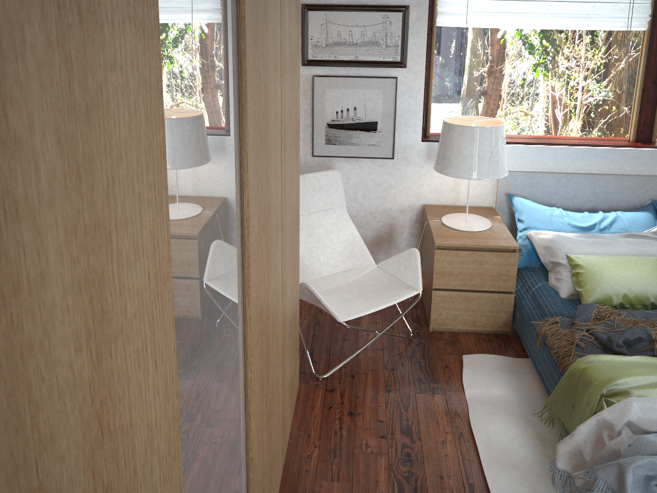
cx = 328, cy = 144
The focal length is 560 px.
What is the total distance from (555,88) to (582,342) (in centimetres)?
162

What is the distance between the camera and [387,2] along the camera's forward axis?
325cm

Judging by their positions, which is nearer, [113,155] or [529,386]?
[113,155]

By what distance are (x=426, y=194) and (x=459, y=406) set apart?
4.39 feet

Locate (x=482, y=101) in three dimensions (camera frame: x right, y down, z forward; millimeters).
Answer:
(957, -271, 3473)

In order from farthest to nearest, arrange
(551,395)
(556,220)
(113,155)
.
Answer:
(556,220), (551,395), (113,155)

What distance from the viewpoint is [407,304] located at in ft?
10.8

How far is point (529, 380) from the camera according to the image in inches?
102

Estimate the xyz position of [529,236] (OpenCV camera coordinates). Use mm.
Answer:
(1114, 509, 3111)

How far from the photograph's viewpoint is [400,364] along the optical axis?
2720mm

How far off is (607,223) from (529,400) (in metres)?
1.17

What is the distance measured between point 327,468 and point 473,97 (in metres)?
2.23

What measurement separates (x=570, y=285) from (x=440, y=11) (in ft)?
5.50

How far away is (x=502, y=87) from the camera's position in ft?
11.3

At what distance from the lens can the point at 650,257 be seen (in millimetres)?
2791

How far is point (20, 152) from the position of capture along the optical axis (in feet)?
1.23

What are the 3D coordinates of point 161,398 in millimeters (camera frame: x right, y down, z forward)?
(-196, 298, 657)

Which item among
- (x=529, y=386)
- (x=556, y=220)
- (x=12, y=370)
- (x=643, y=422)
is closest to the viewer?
(x=12, y=370)

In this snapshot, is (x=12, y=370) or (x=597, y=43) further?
(x=597, y=43)

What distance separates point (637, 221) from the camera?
10.4ft

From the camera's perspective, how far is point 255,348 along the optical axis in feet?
4.11

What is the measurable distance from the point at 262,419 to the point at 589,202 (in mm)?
2680

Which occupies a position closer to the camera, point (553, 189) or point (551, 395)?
point (551, 395)
